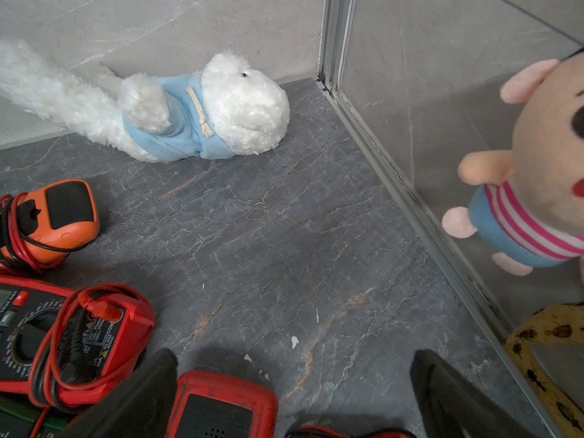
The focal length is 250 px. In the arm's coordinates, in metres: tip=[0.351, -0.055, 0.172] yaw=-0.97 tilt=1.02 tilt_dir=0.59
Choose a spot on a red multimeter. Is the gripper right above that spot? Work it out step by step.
Red multimeter: pixel (14, 311)
Where the gripper would land: (295, 374)
Offset right in the picture ≈ -0.237 m
Offset up in the picture ≈ 0.039 m
Picture right, in the arm's axes = (cos(yaw), sin(yaw)) = (cos(-0.97), sin(-0.97)) = (0.565, -0.825)
Picture up, in the arm's axes = (-sin(yaw), cos(yaw)) = (0.825, 0.565)
Move = offset right * picture right + offset up * picture up = -0.237 * (0.565, -0.825) + 0.039 * (0.825, 0.565) = (-0.102, 0.218) m
Goal = tip + move = (0.351, -0.055) + (-0.102, 0.218) = (0.249, 0.163) m
Length of the move = sqrt((-0.102)^2 + 0.218^2) = 0.241 m
Lined up (within 0.02 m)? 0.241 >= 0.02, so no
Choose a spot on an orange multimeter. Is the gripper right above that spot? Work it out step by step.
Orange multimeter: pixel (38, 225)
Where the gripper would land: (295, 374)
Offset right in the picture ≈ -0.264 m
Offset up in the picture ≈ 0.118 m
Picture right, in the arm's axes = (cos(yaw), sin(yaw)) = (cos(-0.97), sin(-0.97)) = (0.565, -0.825)
Picture up, in the arm's axes = (-sin(yaw), cos(yaw)) = (0.825, 0.565)
Move = offset right * picture right + offset up * picture up = -0.264 * (0.565, -0.825) + 0.118 * (0.825, 0.565) = (-0.052, 0.284) m
Goal = tip + move = (0.351, -0.055) + (-0.052, 0.284) = (0.299, 0.229) m
Length of the move = sqrt((-0.052)^2 + 0.284^2) = 0.289 m
Lined up (within 0.02 m)? 0.289 >= 0.02, so no
